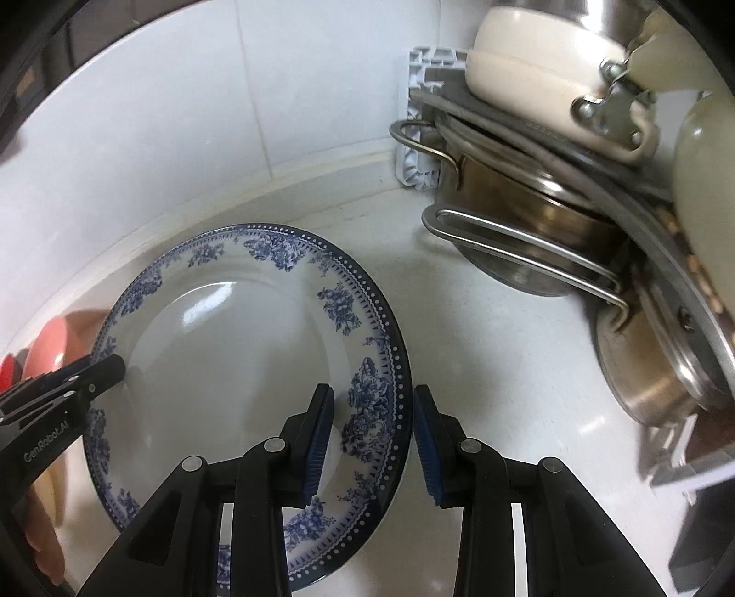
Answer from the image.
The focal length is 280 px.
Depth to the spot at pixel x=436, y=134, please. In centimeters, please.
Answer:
20.7
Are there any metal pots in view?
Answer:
Yes, there are metal pots on the right side.
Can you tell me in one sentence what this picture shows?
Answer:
A black gripper is at the right edge of a white plate with a blue floral rim, with metal pots and pans stacked on a rack in a tiled kitchen area.
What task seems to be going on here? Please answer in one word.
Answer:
Grasping
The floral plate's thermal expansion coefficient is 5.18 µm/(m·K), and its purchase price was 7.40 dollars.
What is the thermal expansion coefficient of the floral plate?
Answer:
The floral plate's thermal expansion coefficient is 5.18 µm/(m·K).
